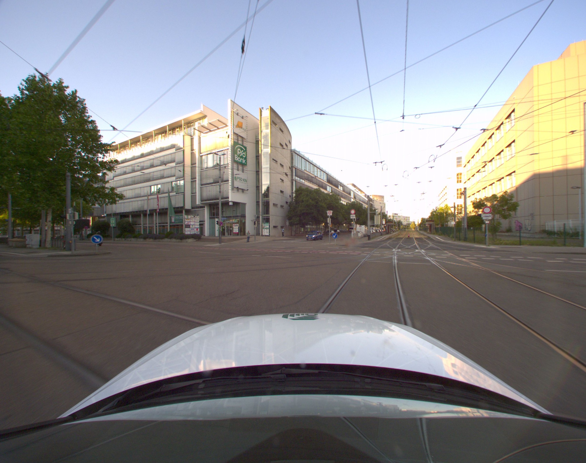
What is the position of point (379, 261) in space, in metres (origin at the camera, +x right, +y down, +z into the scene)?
(4.22, 1.59, 11.26)

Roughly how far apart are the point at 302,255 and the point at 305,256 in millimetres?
463

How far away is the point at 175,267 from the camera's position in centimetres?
1041

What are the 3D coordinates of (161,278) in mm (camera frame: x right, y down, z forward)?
(-4754, 1685, 7687)

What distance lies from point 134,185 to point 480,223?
260ft

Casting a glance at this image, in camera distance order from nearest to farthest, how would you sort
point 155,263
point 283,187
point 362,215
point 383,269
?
point 383,269 → point 155,263 → point 362,215 → point 283,187

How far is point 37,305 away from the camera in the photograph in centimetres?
496

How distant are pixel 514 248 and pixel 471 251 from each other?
494cm

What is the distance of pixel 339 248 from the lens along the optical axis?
65.1 ft

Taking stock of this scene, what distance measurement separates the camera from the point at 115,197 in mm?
23784

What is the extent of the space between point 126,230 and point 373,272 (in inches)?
2046

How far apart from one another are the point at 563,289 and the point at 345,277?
5440 mm

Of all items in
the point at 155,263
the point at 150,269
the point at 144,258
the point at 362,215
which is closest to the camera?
the point at 150,269

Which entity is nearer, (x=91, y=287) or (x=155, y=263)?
(x=91, y=287)

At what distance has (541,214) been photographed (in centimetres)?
2758

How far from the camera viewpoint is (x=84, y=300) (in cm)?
532

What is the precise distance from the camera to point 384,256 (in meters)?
13.5

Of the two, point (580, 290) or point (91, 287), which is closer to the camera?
point (580, 290)

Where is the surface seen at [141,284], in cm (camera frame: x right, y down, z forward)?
(-488, 168, 687)

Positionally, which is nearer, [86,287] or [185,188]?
[86,287]

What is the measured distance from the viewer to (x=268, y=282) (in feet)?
22.6

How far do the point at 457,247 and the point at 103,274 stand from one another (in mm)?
23774

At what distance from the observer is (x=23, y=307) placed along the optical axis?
4835mm
